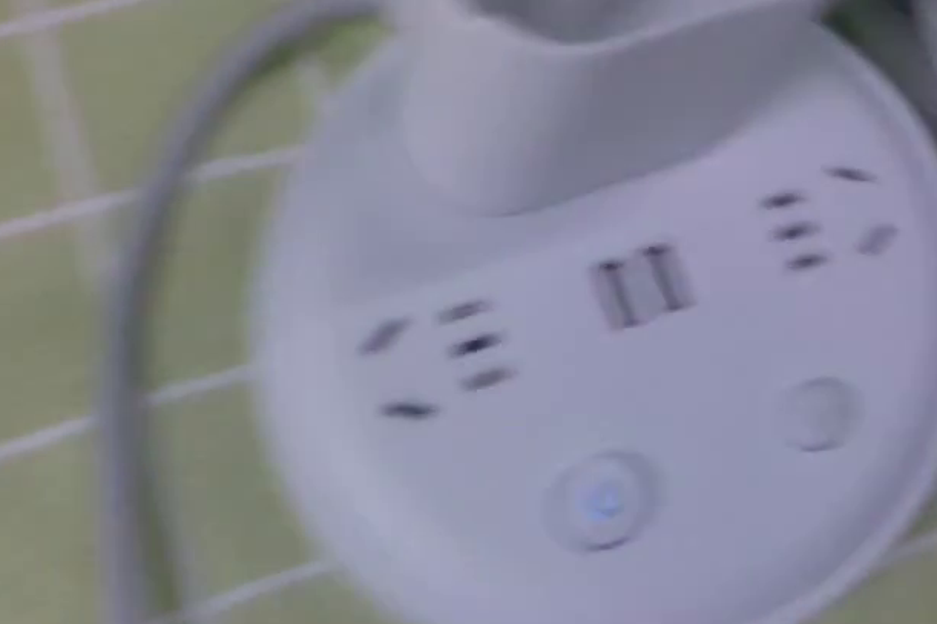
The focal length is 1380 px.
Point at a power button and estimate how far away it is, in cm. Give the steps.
Position in the image: (598, 500)
Edges: (551, 502), (652, 502)
Size in pixels = 652 − 551 = 101 px
Actual size ≈ 1.8 cm
Depth = focal length × actual size ÷ size in pixels = 1380 × 1.8 ÷ 101 = 24.6 cm
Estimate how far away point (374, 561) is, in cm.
23.1
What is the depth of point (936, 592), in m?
0.28
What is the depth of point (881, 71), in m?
0.28
